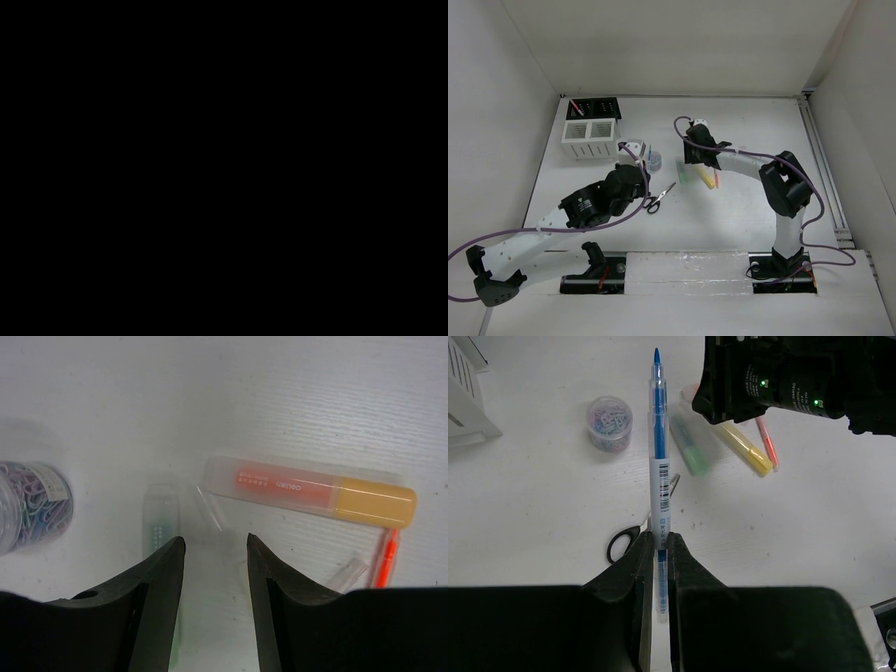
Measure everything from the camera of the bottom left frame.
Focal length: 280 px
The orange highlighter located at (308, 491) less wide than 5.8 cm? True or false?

true

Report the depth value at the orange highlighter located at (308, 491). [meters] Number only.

0.155

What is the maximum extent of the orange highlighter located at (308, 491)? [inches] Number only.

4.8

